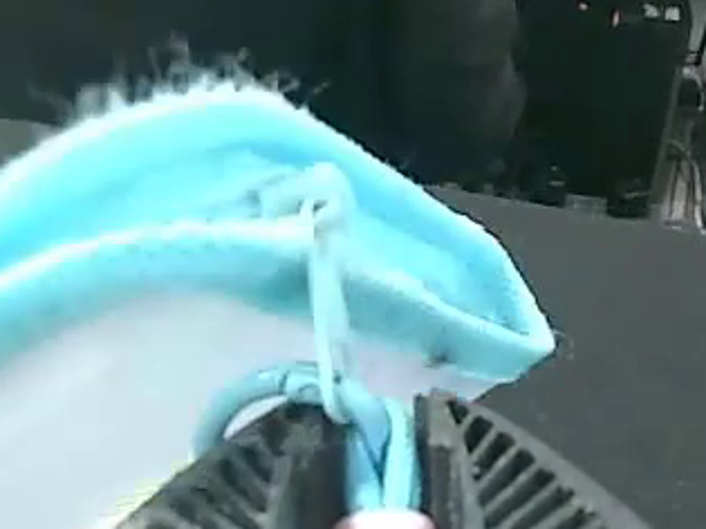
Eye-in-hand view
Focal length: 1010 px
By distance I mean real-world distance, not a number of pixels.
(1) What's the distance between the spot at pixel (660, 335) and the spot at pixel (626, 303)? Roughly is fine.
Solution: 2 centimetres.
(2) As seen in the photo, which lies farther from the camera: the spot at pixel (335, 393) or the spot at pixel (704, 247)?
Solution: The spot at pixel (704, 247).
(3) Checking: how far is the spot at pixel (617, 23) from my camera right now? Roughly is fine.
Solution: 147 centimetres.
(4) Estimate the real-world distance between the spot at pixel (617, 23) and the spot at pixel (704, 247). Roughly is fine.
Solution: 112 centimetres.
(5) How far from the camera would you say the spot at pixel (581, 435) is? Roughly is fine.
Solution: 36 centimetres.
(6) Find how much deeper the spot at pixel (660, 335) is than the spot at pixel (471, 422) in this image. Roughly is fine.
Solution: 27 centimetres.
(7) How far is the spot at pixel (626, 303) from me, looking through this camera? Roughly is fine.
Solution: 41 centimetres.
